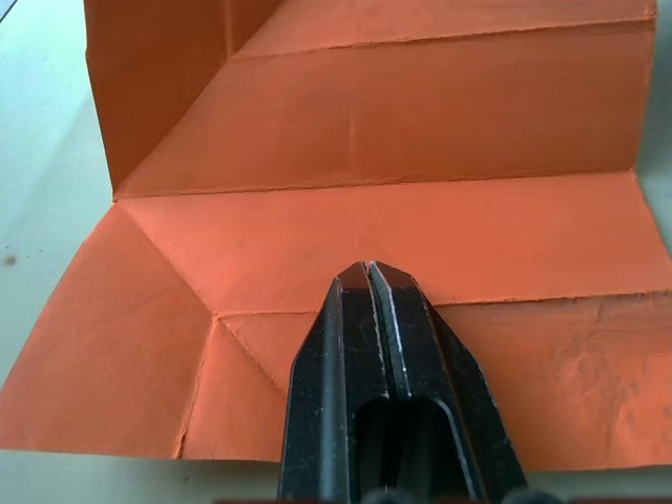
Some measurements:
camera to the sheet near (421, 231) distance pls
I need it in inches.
About 4.3 inches.
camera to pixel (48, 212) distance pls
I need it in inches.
About 5.2 inches.
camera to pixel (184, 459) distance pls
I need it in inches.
About 3.1 inches.
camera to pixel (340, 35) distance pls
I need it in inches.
About 4.7 inches.
